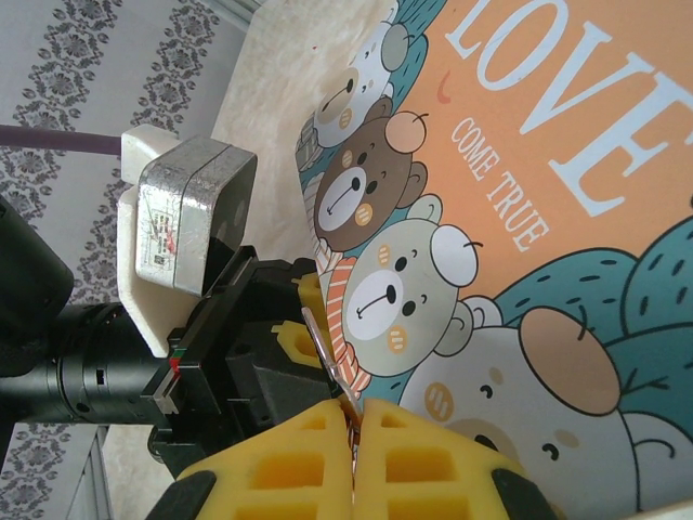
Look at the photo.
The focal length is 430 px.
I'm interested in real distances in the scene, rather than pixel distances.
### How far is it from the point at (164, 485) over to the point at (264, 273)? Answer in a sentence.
The point at (164, 485) and the point at (264, 273) are 322mm apart.

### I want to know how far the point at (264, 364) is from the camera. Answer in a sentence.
The range from the camera to the point at (264, 364) is 141mm.

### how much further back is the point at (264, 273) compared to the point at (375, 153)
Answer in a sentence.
Compared with the point at (375, 153), the point at (264, 273) is farther from the lens by 45mm.

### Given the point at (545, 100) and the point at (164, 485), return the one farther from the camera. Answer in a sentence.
Ranking the point at (545, 100) and the point at (164, 485) by depth, the farther comes out as the point at (164, 485).

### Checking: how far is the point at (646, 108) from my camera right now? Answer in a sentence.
The point at (646, 108) appears at a camera distance of 76mm.

